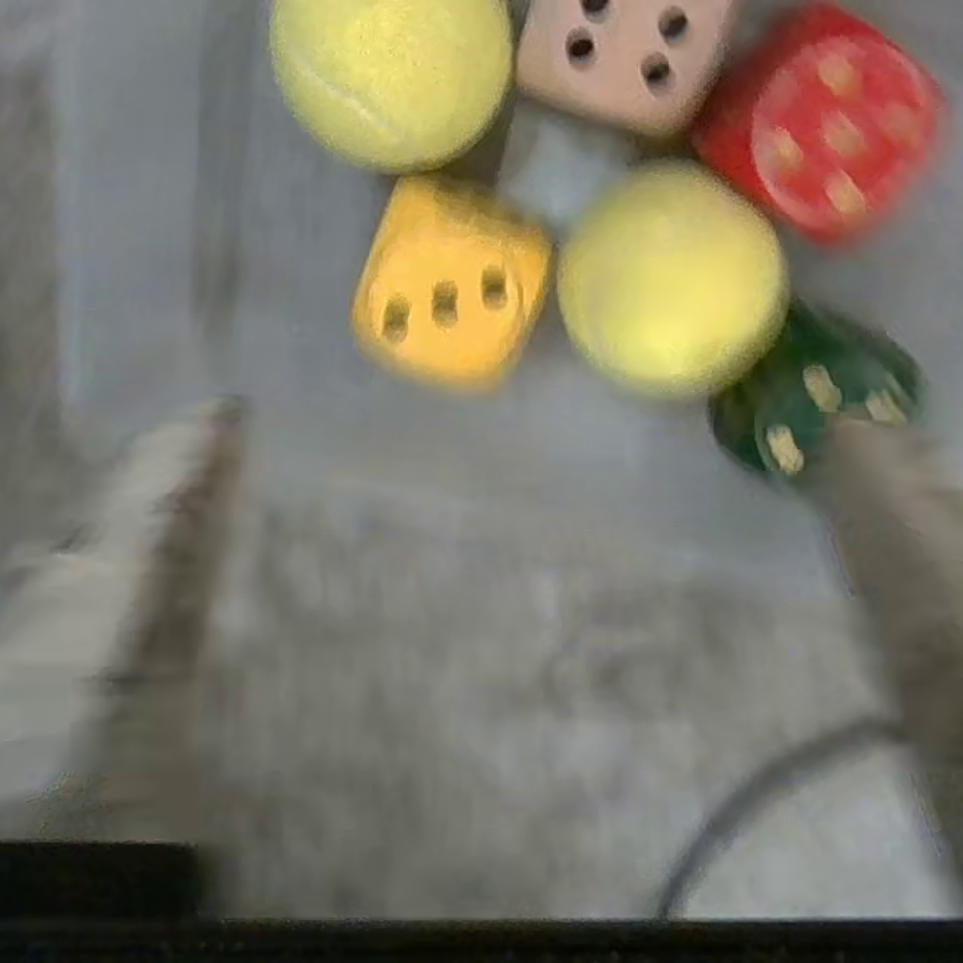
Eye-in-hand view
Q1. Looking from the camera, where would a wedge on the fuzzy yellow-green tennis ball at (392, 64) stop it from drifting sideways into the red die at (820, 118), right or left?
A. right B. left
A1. A

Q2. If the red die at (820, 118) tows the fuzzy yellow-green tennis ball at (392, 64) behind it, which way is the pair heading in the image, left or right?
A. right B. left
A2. A

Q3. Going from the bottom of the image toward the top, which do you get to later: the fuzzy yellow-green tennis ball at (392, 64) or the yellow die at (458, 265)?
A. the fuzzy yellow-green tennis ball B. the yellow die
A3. A

